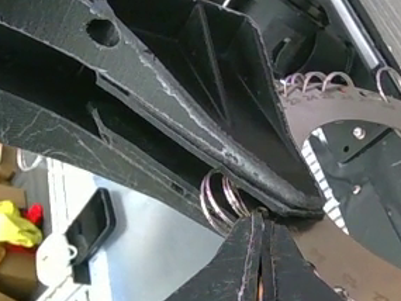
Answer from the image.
Input: Between the spot at (310, 273) and the spot at (163, 52), which is nearer the lens?
Output: the spot at (310, 273)
Input: Distance from camera to the spot at (166, 256): does it exceed 30 cm?
Output: yes
Input: Estimate how far from the lens the spot at (113, 83) is.
Output: 16.9 cm
